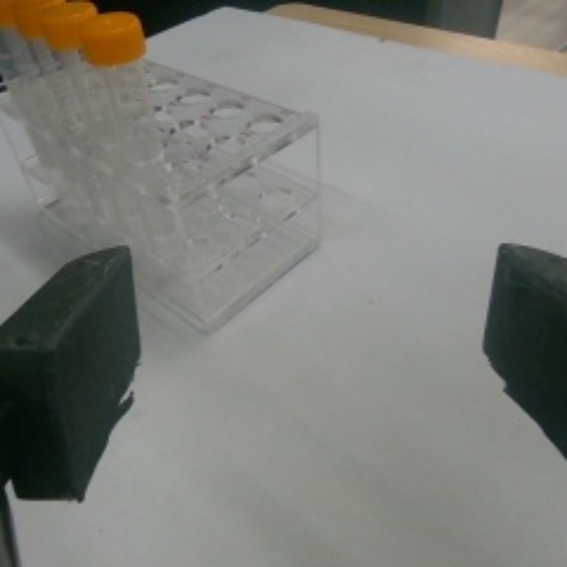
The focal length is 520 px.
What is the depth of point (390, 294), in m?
0.240
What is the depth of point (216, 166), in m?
0.197
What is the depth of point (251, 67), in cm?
44.0
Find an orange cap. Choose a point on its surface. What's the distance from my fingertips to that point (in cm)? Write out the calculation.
Where the fingertips would meet: at (316, 313), depth ≈ 11.2 cm
Orange cap: at (114, 46), depth ≈ 17.0 cm
Ahead = object depth − fingertip depth = 17.0 − 11.2 = 5.8 cm
Right of the fingertips ≈ -6.2 cm
Down from the fingertips ≈ -8.5 cm
Distance = √(ahead² + right² + down²) = √(5.8² + (-6.2)² + (-8.5)²) = 12.0 cm
